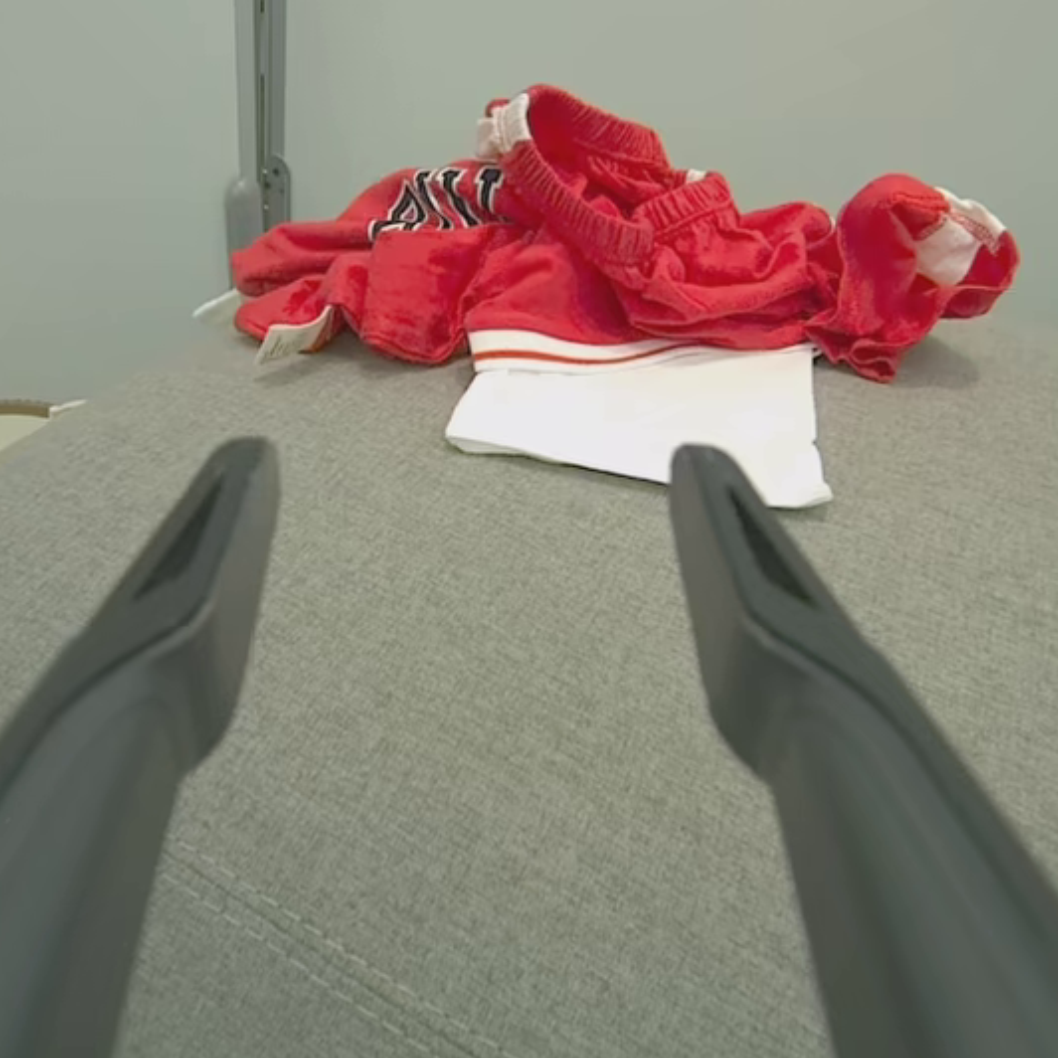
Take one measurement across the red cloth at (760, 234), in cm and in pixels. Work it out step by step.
True size: about 29.8 cm
Edge pixels: (334, 219), (1012, 243)
Size in the image = sqrt((1012 - 334)^2 + (243 - 219)^2) = 678 px
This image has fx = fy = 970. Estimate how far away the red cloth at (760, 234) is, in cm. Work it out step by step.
Depth = focal length * true size / size in the image = 970 * 29.8 / 678 = 42.6 cm
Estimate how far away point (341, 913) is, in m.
0.232
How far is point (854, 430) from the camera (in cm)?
37.8
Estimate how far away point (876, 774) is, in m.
0.068
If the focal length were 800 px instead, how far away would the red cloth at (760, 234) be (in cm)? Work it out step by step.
Depth = focal length * true size / size in the image = 800 * 29.8 / 678 = 35.2 cm
